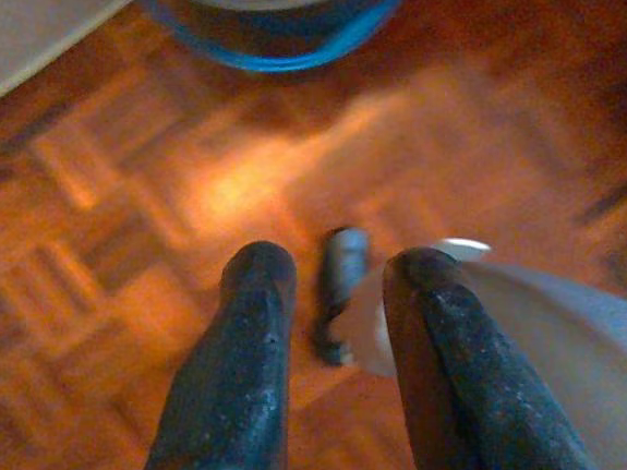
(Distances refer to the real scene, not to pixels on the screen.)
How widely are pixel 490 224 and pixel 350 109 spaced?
263 mm

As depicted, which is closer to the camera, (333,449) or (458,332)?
(458,332)

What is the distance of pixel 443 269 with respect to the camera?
0.275ft

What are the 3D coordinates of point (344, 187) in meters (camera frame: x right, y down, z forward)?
(0.044, -0.069, 0.649)

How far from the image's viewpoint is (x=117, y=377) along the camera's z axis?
2.144ft

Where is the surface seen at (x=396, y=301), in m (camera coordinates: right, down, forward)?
(0.017, 0.014, 0.093)

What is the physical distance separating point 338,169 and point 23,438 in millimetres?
636

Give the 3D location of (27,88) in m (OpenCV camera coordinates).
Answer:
(-0.416, -0.213, 0.638)

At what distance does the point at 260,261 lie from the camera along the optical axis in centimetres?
8.6

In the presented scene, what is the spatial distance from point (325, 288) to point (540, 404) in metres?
0.577

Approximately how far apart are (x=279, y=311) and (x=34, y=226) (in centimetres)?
71.2

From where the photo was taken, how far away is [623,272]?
2.112 ft

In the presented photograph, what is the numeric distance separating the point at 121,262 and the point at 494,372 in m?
0.666

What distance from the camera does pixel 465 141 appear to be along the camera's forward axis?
0.644 m

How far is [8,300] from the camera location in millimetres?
658

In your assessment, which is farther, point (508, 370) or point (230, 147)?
point (230, 147)

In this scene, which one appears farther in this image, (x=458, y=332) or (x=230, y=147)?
(x=230, y=147)

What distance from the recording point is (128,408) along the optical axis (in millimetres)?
655

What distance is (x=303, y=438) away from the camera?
2.128 ft

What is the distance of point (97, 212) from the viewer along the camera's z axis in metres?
0.648

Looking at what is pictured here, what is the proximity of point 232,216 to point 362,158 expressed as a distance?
20.7 centimetres
